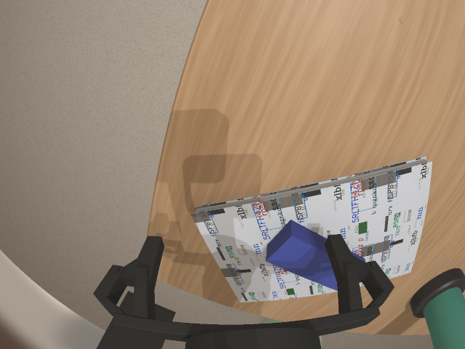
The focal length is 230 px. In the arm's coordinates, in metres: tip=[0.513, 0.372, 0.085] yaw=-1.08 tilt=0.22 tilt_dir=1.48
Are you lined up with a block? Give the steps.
Block: at (303, 254)
Spot straight below the gripper: (252, 209)
Error right in the image: about 0.041 m
Error up in the image: about -0.024 m
Image right, in the arm's axes = (cos(yaw), sin(yaw)) = (cos(-1.08), sin(-1.08)) = (0.471, -0.882)
Image up, in the arm's axes = (-sin(yaw), cos(yaw)) = (0.882, 0.471)
Move = error right * image right + error up * image up = 0.041 * (0.471, -0.882) + (-0.024) * (0.882, 0.471) = (-0.002, -0.047) m
Goal = tip + move = (0.513, 0.372) + (-0.002, -0.047) = (0.511, 0.325) m
Length of the move = sqrt((-0.002)^2 + (-0.047)^2) = 0.047 m
Lined up (within 0.02 m)? 0.047 >= 0.02, so no
